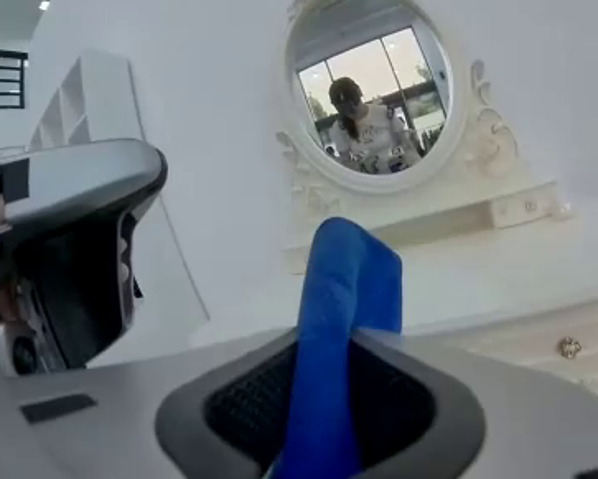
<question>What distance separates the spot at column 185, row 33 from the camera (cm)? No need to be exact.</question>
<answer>Approximately 78cm.</answer>
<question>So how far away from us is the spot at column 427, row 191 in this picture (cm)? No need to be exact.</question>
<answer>Approximately 61cm.</answer>
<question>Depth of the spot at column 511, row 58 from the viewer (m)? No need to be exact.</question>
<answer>Approximately 0.41m.</answer>
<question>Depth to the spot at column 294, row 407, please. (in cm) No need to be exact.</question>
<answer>Approximately 10cm.</answer>
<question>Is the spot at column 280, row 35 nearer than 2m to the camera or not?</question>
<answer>Yes.</answer>
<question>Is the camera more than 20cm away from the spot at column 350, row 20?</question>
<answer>Yes.</answer>
